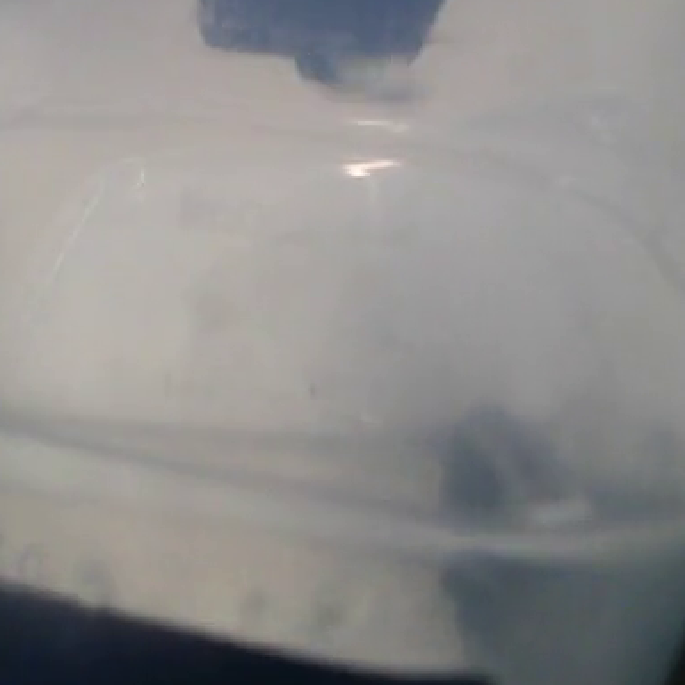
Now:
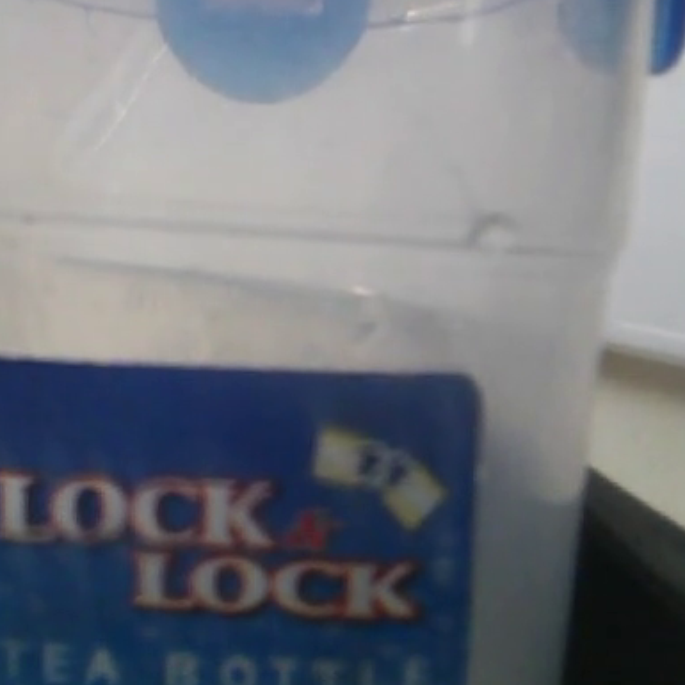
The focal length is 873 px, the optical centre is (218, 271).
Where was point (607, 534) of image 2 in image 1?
on the gripper
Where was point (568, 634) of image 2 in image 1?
on the gripper
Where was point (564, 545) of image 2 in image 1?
on the gripper
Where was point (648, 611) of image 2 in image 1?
on the gripper
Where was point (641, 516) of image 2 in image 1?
on the gripper
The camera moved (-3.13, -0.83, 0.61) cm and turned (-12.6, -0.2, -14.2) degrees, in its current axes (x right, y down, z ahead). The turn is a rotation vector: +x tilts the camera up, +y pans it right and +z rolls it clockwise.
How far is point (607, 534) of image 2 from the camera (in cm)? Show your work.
Same point in image 1: it moves with the camera, so can't triangulate
Depth by eye ≈ 8.3 cm
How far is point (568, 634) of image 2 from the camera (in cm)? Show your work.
Same point in image 1: it moves with the camera, so can't triangulate
Depth by eye ≈ 8.5 cm
